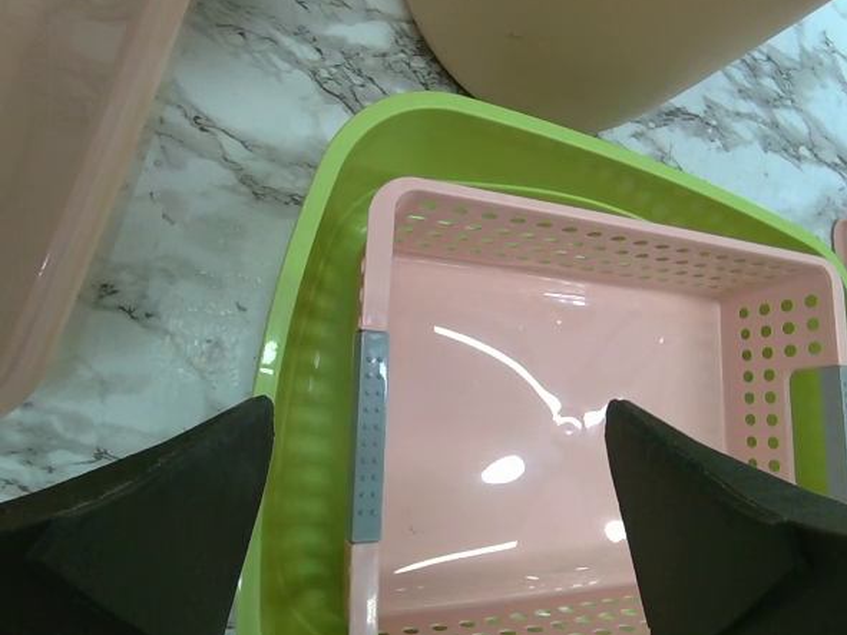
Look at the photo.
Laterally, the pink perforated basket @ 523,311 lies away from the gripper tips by 1.7 inches to the right.
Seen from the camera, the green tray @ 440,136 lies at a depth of 10.3 inches.
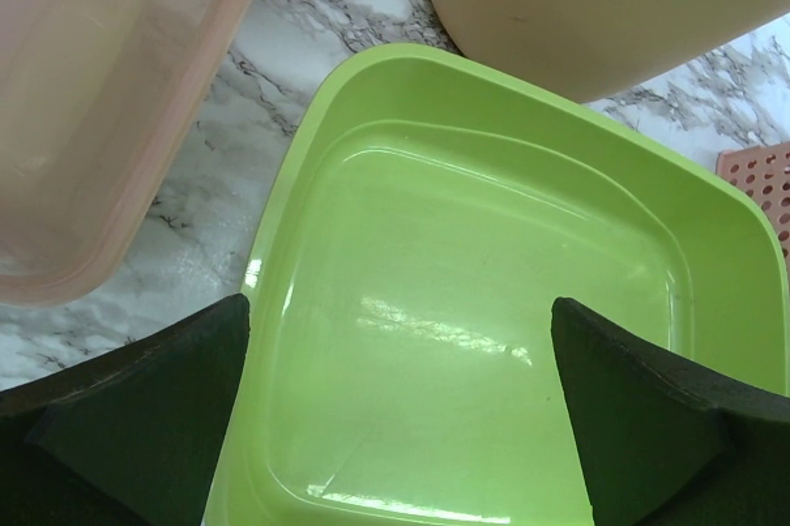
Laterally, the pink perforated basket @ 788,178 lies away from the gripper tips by 11.9 inches to the right.
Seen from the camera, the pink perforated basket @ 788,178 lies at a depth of 16.1 inches.
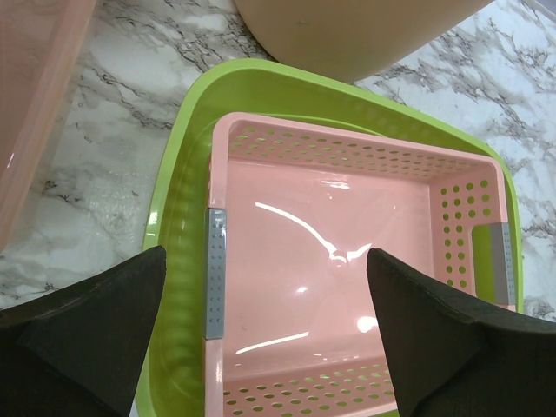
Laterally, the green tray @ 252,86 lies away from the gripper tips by 0.6 inches to the left.
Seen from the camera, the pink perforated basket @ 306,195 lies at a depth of 13.3 inches.
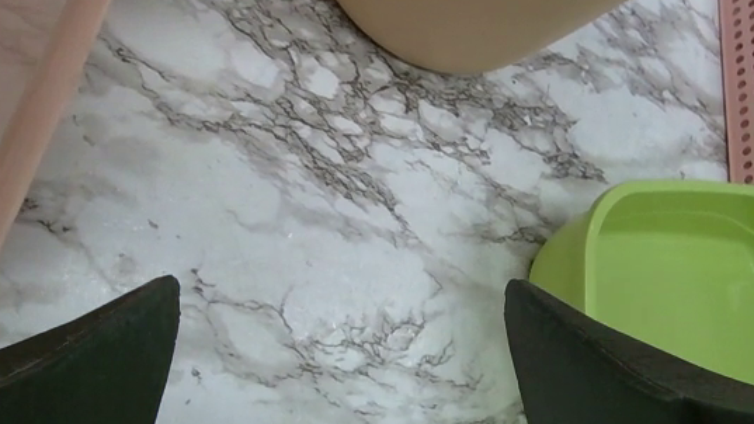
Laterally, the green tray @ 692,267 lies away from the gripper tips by 11.7 inches to the right.
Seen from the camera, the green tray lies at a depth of 19.0 inches.
